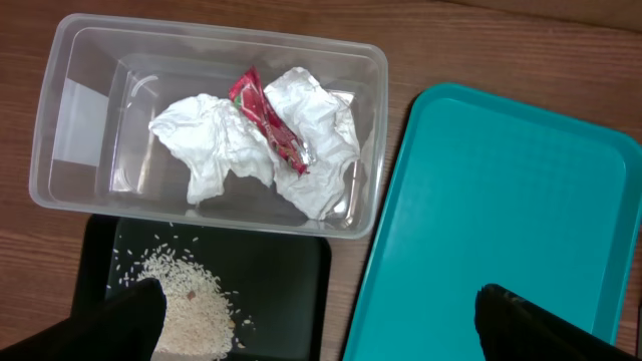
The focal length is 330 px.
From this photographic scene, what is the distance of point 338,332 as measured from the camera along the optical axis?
1.277ft

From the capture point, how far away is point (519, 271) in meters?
0.399

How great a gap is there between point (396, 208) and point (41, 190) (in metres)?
0.365

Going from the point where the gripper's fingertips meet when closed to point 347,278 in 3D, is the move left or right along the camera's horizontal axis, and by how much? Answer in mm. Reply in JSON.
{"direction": "right", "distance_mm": 32}

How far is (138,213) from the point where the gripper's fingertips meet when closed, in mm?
263

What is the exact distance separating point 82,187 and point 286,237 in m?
0.228

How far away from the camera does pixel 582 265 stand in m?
0.401

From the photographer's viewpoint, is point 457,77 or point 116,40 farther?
point 457,77

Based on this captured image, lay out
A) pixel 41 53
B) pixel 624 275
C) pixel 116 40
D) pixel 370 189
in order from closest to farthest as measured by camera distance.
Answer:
pixel 370 189 < pixel 116 40 < pixel 624 275 < pixel 41 53

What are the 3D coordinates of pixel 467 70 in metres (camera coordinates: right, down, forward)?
(0.189, -0.144, 0.421)

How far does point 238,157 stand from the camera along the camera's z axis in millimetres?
379

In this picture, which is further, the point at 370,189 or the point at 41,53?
the point at 41,53

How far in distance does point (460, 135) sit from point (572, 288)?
0.763 feet

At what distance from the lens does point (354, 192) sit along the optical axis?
398 millimetres

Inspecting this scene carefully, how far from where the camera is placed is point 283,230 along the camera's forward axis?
312 millimetres

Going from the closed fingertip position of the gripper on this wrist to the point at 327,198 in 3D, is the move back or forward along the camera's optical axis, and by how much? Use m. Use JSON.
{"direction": "forward", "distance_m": 0.293}

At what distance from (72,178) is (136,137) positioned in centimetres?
8.9

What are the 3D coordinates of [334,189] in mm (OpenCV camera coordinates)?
(15, 8, 390)

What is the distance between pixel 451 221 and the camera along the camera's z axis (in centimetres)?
40.2

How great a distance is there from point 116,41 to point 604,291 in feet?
2.064

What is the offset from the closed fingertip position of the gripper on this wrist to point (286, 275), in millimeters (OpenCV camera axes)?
(-42, 79, 297)

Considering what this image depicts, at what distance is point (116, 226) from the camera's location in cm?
39.1

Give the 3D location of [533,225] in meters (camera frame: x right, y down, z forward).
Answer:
(0.264, 0.054, 0.404)

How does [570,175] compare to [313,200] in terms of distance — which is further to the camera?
[570,175]

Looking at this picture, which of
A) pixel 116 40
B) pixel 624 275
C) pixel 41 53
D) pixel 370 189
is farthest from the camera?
pixel 41 53

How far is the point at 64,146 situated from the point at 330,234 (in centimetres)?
28.0

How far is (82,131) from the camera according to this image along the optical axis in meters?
0.341
